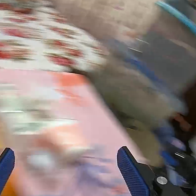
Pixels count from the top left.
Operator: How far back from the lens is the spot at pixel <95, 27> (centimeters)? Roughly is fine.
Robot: about 136 cm
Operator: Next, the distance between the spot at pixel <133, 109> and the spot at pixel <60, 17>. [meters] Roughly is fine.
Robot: about 1.26 m
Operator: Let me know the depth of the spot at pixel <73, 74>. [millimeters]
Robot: about 581 mm
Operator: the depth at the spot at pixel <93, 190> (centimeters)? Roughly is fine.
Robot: about 27 cm
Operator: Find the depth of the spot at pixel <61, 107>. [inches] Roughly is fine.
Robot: about 16 in
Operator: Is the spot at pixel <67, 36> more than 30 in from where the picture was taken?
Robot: yes
